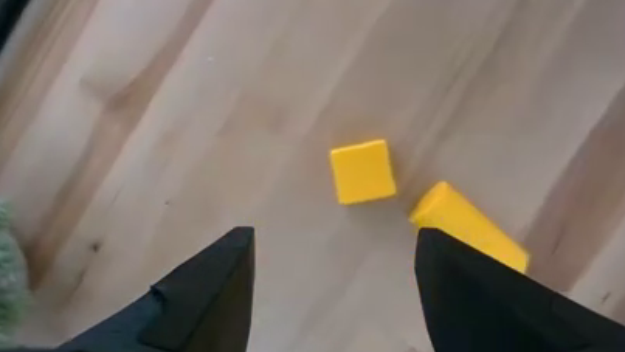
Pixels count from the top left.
- Depth to the point at (414, 117), please. Use inches.
- approximately 11.5 inches
- Quick one: depth of the point at (169, 76)? Use inches.
- approximately 11.6 inches
- Estimate how far from the lens the point at (624, 250) is. Use inches.
- approximately 11.5 inches
- Determine whether the point at (453, 259) is positioned farther from the camera than the point at (72, 113).
- no
- What depth does the camera see the point at (560, 16) at? Use inches.
- approximately 11.1 inches
- i need the depth for the point at (574, 129)
Use inches.
- approximately 11.3 inches
